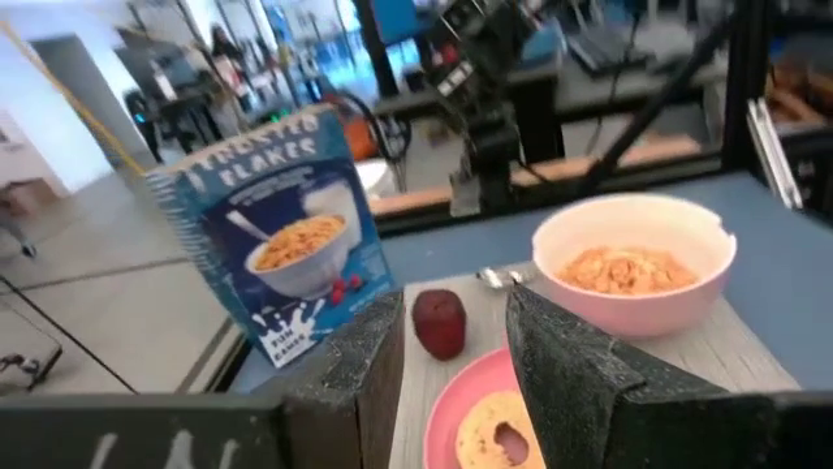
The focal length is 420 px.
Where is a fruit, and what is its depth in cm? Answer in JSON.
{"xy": [437, 312], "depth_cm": 43.1}
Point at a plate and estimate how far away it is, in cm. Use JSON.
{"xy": [484, 378], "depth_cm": 40.7}
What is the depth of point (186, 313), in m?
2.324
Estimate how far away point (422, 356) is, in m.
0.478
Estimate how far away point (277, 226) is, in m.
0.480
